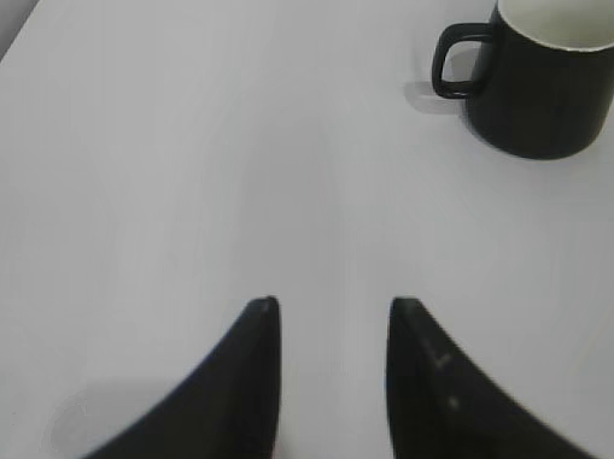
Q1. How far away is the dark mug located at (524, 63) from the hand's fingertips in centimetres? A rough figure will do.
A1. 28 cm

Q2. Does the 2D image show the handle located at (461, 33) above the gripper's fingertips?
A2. yes

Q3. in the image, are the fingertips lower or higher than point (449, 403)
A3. higher

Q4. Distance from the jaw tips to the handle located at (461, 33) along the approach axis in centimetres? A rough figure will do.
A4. 29 cm

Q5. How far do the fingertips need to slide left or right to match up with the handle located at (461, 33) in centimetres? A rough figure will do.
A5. 9 cm to the right

